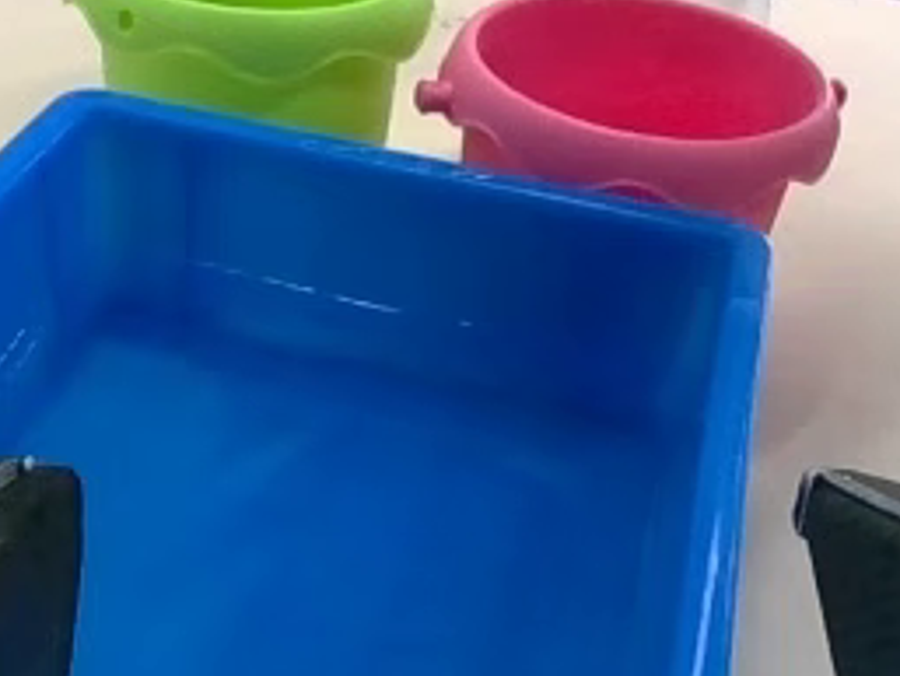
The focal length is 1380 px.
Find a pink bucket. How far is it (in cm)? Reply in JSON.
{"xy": [614, 92], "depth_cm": 44.9}
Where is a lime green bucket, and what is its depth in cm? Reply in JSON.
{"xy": [295, 40], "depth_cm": 42.6}
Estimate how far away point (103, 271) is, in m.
0.395
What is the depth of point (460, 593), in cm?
33.4
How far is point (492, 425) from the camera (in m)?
0.387
